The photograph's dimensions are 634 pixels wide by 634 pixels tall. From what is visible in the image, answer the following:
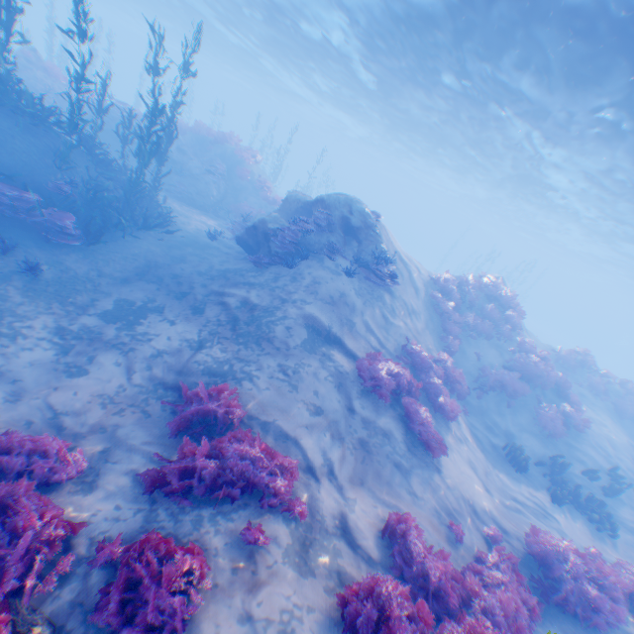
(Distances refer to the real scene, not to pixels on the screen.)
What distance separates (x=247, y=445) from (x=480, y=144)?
29110 mm

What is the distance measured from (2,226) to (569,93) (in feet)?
72.0

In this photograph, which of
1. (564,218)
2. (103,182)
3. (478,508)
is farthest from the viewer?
(564,218)

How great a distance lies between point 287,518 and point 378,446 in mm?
3317

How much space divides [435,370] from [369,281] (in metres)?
4.09

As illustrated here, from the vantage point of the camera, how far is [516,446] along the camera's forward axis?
40.0 feet

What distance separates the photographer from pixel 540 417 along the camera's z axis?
13633mm

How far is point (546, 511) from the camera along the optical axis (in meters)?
10.5

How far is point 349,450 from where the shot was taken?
739 centimetres

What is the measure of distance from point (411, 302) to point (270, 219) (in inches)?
268

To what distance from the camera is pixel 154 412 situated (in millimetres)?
6703

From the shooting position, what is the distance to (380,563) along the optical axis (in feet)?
17.5

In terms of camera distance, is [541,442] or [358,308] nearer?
[358,308]

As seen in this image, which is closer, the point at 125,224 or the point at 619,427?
the point at 125,224

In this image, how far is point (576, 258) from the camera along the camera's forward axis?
174 ft

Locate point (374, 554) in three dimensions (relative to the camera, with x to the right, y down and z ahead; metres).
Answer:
(1.00, 4.08, 5.46)

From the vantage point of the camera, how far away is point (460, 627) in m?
4.05

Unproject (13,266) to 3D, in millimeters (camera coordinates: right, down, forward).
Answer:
(-8126, -1339, 8484)

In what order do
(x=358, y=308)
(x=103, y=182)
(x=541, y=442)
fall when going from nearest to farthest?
(x=358, y=308) < (x=103, y=182) < (x=541, y=442)

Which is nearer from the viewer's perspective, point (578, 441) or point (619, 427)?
point (578, 441)

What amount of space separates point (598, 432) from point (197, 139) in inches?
1144

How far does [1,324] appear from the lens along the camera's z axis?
7.34 meters

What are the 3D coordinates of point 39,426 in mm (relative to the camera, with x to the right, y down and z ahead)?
(-5211, 2053, 5945)
